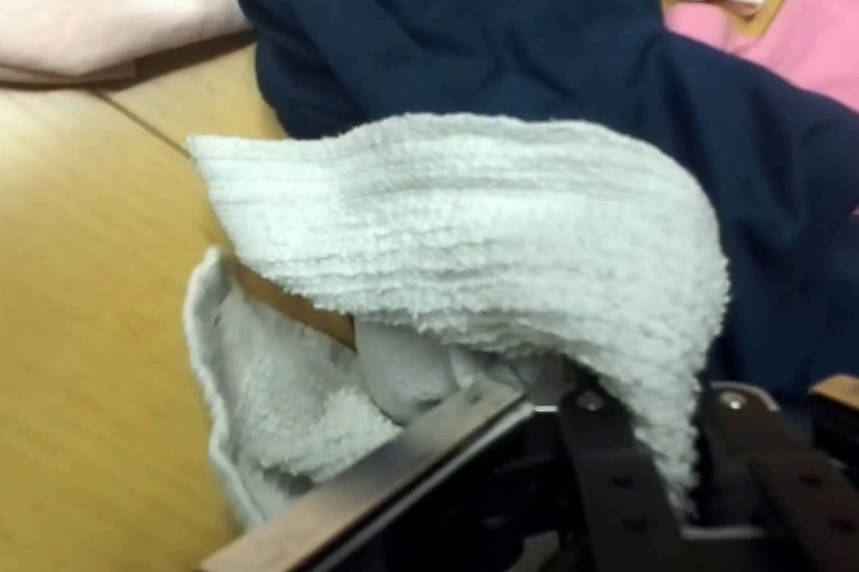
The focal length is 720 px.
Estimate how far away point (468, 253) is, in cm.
13.7
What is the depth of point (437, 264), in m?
0.140
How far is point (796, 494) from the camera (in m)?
0.100
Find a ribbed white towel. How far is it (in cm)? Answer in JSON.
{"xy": [504, 234], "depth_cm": 13.6}
